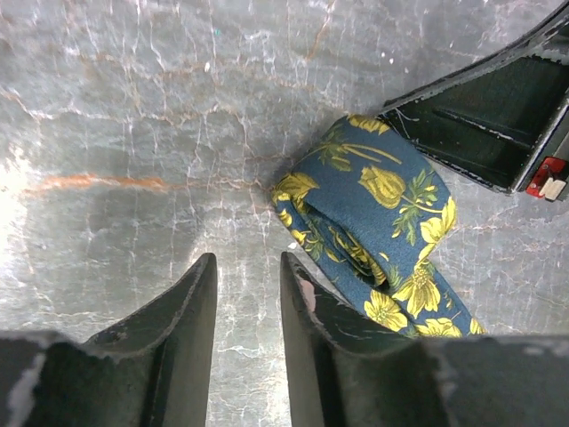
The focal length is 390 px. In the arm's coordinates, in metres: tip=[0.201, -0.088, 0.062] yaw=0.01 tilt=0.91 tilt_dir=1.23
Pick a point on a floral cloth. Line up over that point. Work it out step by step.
Floral cloth: pixel (364, 205)
Going straight down, the gripper lands at: (204, 246)
Offset right in the image ≈ 0.053 m
Offset up in the image ≈ 0.021 m
Image right, in the arm's axes = (cos(yaw), sin(yaw)) = (cos(0.01), sin(0.01)) = (1.000, 0.010)
Image up, in the arm's axes = (-sin(yaw), cos(yaw)) = (-0.010, 1.000)
Move = offset right · image right + offset up · image up = 0.053 · (1.000, 0.010) + 0.021 · (-0.010, 1.000) = (0.053, 0.022) m
Goal = tip + move = (0.201, -0.088) + (0.053, 0.022) = (0.254, -0.066) m
Distance to move = √(0.053² + 0.022²) = 0.057 m
Lined up before the move (within 0.02 m)? 0.057 ≥ 0.02, so no
